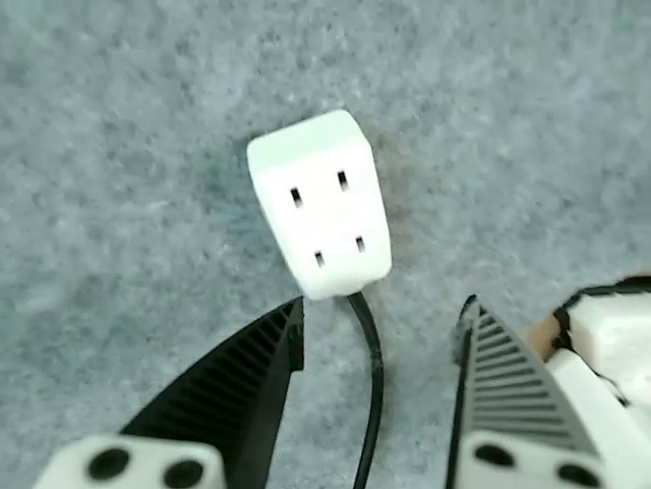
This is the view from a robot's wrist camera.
**I need the length of the outlet socket seen at column 320, row 204.
[A] 0.049 m [B] 0.080 m**
A

**Find the true width of the outlet socket seen at column 320, row 204.
[A] 0.049 m [B] 0.029 m [C] 0.081 m [D] 0.135 m**
B

**Where along the depth axis is the outlet socket seen at column 320, row 204, counting from the camera?
[A] 0.031 m [B] 0.017 m [C] 0.112 m [D] 0.059 m**
C

